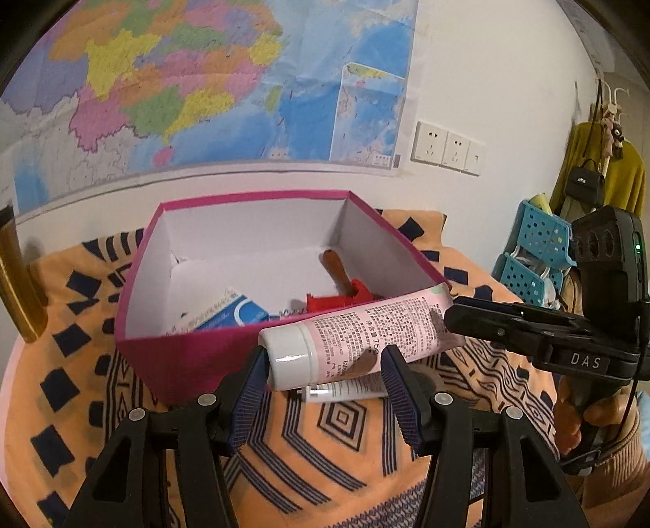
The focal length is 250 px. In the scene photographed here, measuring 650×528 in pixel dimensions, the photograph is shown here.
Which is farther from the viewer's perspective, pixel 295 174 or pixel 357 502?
pixel 295 174

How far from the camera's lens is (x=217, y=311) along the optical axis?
0.760ft

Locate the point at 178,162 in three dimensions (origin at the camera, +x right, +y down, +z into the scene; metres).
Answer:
(-0.223, -0.161, 0.317)

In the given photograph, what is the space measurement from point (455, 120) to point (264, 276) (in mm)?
513

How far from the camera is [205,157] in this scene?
333mm

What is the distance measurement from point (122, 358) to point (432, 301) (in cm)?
32.0

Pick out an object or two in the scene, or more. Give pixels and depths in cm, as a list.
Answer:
- open magenta box [190,358]: 15.1 cm
- brown wooden handle [345,288]: 35.3 cm
- smaller white tube [345,393]: 21.3 cm
- pink tube [366,333]: 12.2 cm
- blue-and-white carton [231,313]: 23.3 cm

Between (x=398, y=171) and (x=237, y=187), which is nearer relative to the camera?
(x=237, y=187)

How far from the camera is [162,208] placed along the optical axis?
0.292m

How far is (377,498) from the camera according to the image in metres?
0.135

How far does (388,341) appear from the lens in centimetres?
12.7

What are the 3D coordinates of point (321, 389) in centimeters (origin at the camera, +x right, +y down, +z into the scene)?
(-0.3, 11.3, 20.8)

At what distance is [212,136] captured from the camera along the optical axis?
1.047ft

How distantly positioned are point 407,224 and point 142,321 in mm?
483

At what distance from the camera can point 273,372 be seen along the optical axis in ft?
0.339

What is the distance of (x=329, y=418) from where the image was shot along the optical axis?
0.202 m

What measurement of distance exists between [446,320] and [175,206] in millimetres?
346

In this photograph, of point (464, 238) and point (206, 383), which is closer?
point (206, 383)
